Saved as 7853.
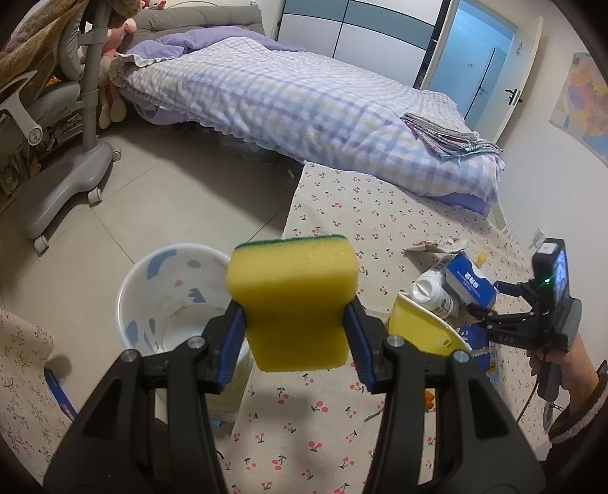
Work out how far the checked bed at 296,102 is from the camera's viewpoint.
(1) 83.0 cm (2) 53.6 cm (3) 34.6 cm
(2)

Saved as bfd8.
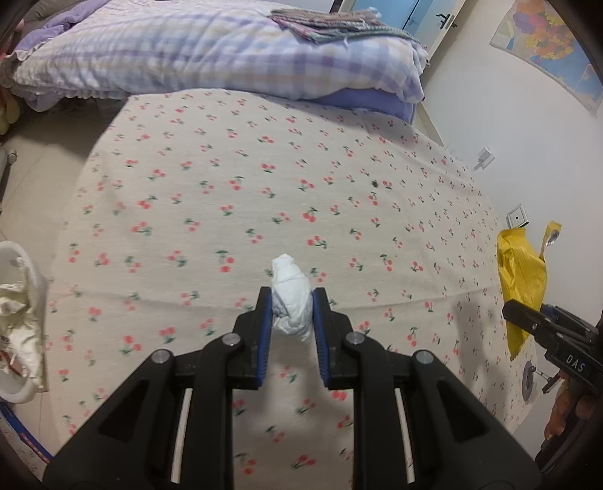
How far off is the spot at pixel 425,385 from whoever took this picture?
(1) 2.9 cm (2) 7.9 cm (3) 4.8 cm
(3)

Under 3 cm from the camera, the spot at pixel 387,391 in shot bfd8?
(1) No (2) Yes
(1)

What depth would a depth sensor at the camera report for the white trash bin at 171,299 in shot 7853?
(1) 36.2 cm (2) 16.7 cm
(1)

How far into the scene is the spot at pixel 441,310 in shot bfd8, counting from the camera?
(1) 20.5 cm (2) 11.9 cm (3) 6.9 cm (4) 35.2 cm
(1)

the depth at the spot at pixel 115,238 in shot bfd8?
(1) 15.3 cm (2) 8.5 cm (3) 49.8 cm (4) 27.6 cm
(1)

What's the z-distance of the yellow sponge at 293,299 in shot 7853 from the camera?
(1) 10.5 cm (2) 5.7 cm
(1)

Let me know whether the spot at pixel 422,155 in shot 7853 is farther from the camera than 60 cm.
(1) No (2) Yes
(1)

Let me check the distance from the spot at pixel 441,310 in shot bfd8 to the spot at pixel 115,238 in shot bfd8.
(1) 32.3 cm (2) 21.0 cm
(1)

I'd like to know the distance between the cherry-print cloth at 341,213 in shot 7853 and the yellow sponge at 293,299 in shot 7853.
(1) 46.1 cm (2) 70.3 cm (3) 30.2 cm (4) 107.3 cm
(3)

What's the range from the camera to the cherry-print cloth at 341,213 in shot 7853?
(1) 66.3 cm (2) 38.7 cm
(2)

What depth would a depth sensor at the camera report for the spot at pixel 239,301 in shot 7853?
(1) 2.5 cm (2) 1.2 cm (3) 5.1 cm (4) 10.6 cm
(4)

